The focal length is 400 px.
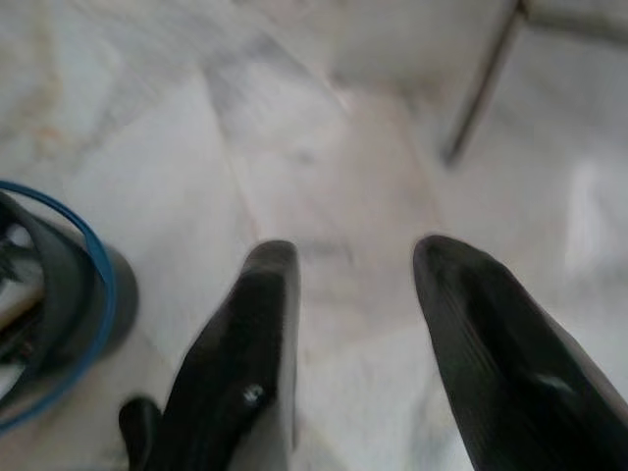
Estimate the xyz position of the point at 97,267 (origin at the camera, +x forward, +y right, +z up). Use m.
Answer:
(0.516, -0.286, -0.045)

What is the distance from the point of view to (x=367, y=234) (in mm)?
692

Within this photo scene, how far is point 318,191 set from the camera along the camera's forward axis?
704 millimetres

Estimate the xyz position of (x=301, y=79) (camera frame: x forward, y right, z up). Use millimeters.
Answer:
(760, -26, 295)

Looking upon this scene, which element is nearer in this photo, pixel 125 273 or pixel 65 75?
pixel 125 273

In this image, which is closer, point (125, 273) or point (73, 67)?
point (125, 273)

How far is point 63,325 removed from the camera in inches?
17.25

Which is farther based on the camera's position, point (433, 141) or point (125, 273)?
point (433, 141)

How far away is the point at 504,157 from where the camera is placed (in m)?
0.780

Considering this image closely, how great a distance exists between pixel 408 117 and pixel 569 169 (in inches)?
13.78

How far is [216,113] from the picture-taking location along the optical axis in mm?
728

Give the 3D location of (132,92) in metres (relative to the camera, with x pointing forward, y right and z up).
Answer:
(0.765, -0.355, 0.273)

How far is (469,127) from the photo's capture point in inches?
28.37

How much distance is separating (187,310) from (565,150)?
2.637 feet

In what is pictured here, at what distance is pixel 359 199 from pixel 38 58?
724 millimetres

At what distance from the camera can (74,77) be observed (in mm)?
797

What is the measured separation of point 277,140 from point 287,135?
0.067 ft

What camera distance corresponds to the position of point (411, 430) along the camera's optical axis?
25.35 inches

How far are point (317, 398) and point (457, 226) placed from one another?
0.384 m

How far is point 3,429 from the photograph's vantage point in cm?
42.1

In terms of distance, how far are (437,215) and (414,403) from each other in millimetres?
322
